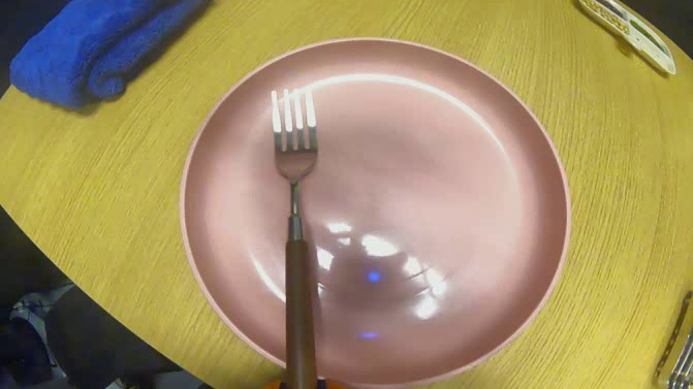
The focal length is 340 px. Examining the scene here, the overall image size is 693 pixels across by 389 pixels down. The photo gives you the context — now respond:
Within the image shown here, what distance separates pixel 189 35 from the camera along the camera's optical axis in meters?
0.23

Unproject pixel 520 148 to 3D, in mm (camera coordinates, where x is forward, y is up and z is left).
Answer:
(175, 34, -99)

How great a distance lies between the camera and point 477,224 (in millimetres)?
170

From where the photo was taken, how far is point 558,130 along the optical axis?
0.20 meters

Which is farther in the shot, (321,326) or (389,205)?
(389,205)

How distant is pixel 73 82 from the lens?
0.543ft

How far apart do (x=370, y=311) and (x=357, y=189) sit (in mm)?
71

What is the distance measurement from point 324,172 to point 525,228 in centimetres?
11.2

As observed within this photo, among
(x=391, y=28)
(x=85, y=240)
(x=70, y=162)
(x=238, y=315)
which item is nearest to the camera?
(x=238, y=315)

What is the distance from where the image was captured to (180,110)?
202mm

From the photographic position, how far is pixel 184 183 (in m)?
0.16

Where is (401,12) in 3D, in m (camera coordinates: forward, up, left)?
(0.242, 0.176, -0.050)

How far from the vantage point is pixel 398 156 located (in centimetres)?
18.3

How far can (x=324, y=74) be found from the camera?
0.19 meters

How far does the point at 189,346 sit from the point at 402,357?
11.1cm

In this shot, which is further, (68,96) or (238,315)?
(68,96)

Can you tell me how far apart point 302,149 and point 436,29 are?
169 mm

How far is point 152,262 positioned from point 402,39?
0.792 feet

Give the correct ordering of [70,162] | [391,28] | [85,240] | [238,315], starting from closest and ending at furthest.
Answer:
[238,315] < [85,240] < [70,162] < [391,28]

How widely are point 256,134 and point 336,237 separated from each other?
8.0 centimetres

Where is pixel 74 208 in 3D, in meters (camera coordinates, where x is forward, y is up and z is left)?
(0.176, -0.001, 0.181)

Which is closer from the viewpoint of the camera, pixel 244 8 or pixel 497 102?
pixel 497 102

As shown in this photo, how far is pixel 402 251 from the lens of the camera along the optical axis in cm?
16.5
